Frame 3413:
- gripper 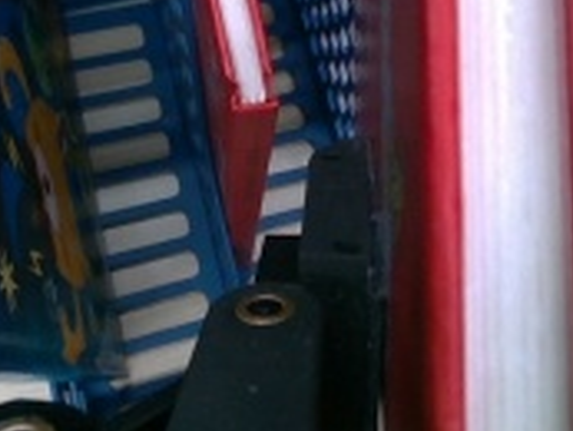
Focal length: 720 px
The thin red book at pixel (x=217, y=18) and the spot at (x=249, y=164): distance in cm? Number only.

5.0

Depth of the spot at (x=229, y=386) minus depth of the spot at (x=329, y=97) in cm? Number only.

-34.9

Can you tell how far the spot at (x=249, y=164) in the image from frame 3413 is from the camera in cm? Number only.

21.0

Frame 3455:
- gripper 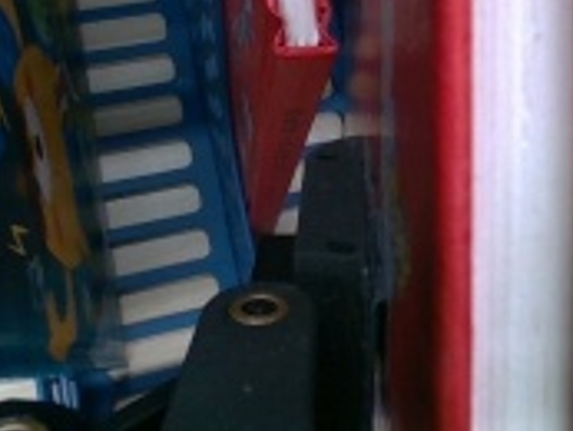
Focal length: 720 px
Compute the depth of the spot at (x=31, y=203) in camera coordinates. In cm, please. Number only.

22.0

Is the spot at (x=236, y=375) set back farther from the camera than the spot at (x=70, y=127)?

No.

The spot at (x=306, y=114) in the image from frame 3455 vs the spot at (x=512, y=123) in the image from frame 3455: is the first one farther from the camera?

Yes.

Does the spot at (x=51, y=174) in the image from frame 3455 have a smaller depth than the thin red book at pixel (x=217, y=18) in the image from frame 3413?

No.

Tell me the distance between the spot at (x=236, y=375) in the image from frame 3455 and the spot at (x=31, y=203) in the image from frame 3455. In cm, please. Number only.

16.8

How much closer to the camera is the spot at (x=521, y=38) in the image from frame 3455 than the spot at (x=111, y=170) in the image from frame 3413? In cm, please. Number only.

36.8

